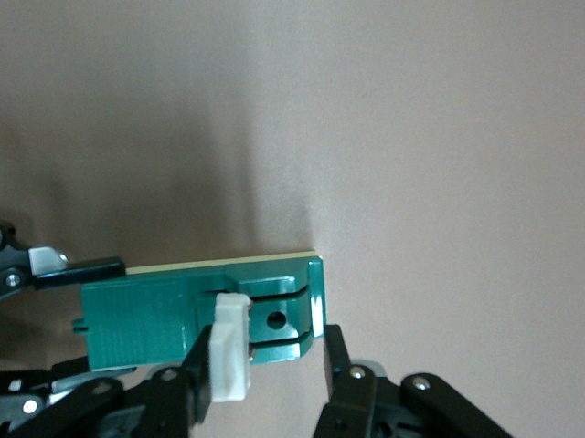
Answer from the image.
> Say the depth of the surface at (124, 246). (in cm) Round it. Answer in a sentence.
The surface at (124, 246) is at a depth of 19 centimetres.
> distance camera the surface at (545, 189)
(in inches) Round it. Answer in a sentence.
Seen from the camera, the surface at (545, 189) lies at a depth of 9 inches.
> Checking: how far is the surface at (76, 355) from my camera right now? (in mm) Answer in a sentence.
The range from the camera to the surface at (76, 355) is 193 millimetres.
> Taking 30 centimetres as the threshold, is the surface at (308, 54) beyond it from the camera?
No.
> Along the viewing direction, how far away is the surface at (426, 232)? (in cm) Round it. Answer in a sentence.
Along the camera's viewing axis, the surface at (426, 232) is 22 centimetres out.
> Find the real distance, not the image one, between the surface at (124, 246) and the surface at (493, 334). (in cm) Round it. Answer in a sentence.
The estimated distance from the surface at (493, 334) to the surface at (124, 246) is 24 centimetres.
